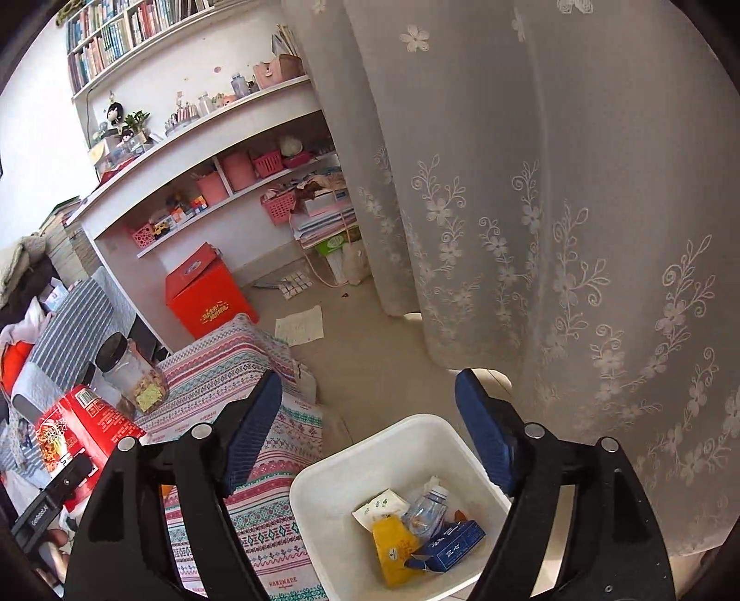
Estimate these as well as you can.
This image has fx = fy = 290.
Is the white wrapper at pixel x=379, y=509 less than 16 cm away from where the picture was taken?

No.

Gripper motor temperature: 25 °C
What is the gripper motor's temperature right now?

25 °C

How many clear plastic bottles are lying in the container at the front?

One bottle

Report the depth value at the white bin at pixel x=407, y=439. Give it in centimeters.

35.0 cm.

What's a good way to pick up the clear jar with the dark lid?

Grip its sides gently and keep it upright

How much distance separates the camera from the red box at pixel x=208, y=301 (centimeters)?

90.3 cm.

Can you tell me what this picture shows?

A gripper is held over a white bin with a few discarded items in it, in a lived-in room with a patterned cloth, shelves of belongings and a grey embroidered curtain.

